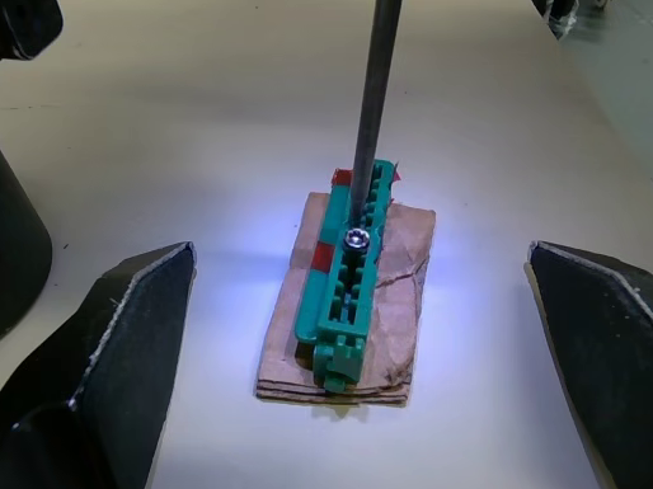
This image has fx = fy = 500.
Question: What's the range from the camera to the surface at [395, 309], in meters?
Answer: 0.094 m

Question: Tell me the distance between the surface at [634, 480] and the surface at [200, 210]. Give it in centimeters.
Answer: 9.6 cm

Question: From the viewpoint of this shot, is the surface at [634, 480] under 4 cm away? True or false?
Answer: False

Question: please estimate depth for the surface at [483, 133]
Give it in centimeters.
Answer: 13.5 cm

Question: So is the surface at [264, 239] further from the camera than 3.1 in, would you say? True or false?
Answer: True

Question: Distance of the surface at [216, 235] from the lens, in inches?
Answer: 4.4 in

